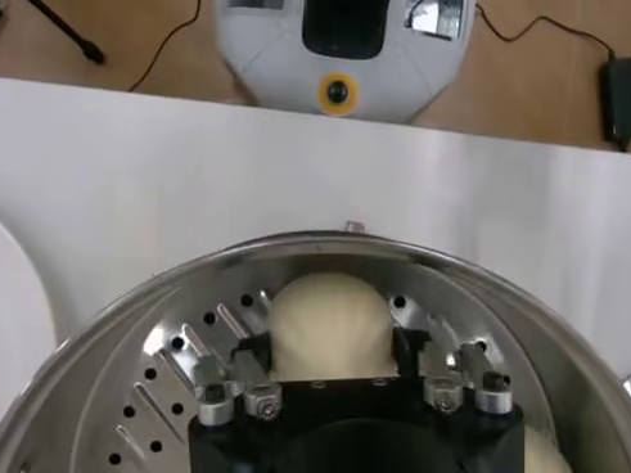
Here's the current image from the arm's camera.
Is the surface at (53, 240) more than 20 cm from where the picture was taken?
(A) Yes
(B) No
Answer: (A) Yes
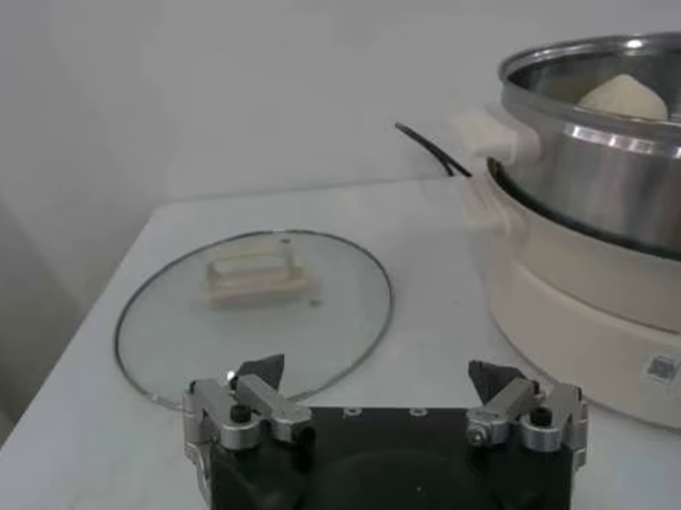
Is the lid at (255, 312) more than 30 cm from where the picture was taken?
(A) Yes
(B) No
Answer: (A) Yes
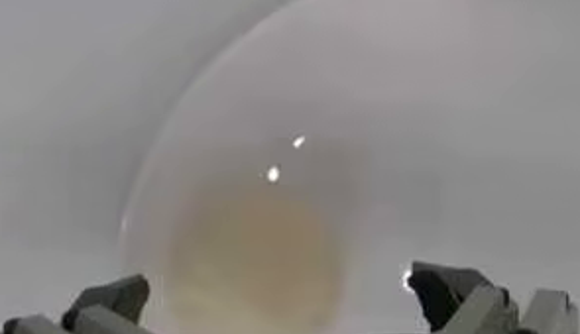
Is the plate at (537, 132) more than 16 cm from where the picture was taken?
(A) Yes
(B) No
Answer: (A) Yes
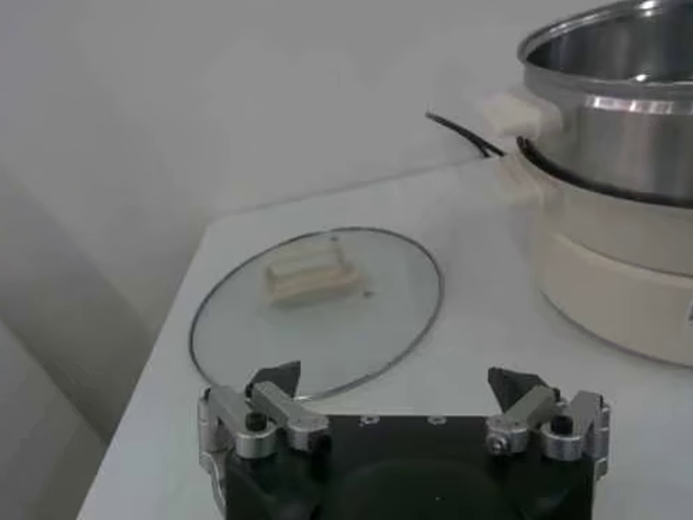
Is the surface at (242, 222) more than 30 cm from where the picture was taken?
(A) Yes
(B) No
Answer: (A) Yes
